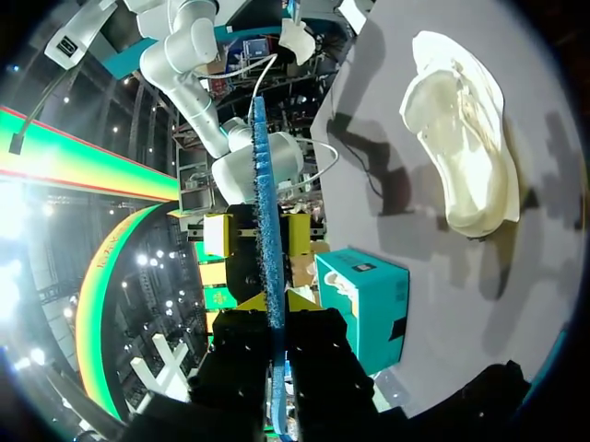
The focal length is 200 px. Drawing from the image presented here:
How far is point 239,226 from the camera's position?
19.2cm

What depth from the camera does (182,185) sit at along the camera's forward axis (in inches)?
89.31

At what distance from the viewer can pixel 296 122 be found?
244.5 cm

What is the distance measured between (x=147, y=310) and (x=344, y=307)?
5.83 meters

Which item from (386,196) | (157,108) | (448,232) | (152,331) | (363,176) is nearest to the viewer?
(448,232)

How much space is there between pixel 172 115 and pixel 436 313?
296.11 inches

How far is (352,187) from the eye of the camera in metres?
0.62

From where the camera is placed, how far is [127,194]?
3.64 metres

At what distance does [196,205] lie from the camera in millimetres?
2318

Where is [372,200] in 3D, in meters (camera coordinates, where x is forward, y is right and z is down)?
(0.508, 0.235, -0.056)

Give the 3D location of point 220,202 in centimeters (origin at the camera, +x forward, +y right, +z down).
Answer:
(251.7, -91.4, -24.7)

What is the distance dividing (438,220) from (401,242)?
136mm

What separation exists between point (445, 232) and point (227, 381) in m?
0.36

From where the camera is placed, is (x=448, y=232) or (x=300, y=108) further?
(x=300, y=108)

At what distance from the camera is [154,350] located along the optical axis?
3703mm

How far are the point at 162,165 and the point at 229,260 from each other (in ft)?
21.49

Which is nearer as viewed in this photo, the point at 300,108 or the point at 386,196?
the point at 386,196

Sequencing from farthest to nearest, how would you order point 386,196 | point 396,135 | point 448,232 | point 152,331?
point 152,331, point 386,196, point 396,135, point 448,232

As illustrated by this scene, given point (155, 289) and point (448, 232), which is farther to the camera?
point (155, 289)

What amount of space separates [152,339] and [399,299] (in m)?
6.15

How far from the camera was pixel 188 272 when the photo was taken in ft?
20.46

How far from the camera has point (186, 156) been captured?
227.5 cm

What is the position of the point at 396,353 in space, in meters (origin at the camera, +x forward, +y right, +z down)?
(0.374, 0.292, 0.358)
